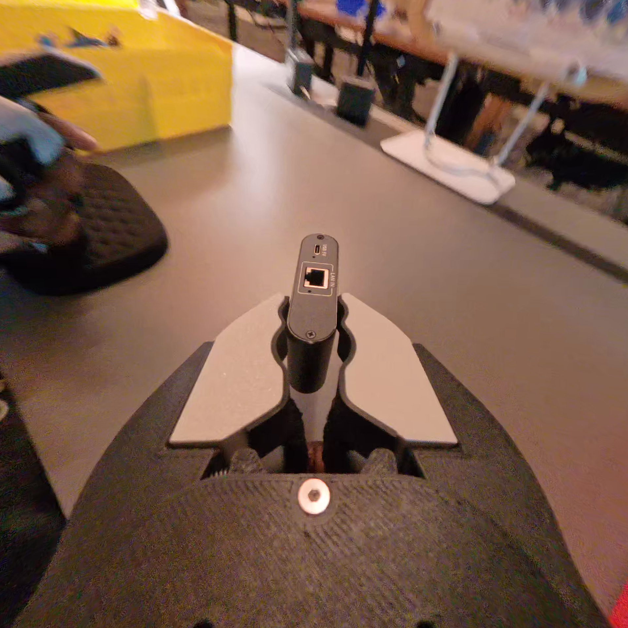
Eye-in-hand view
The sign stand at (449, 169) is it farther from camera than the spot at (82, 334)? -> Yes.
Would you say the spot at (467, 227) sits under 60 cm away from the camera? -> Yes.
From where this photo was taken, how far away is the switch at (312, 298)? -> Approx. 12.5 cm.
Find the distance between the yellow bin at (162, 76) and the camera. -> Approx. 34.0 cm.
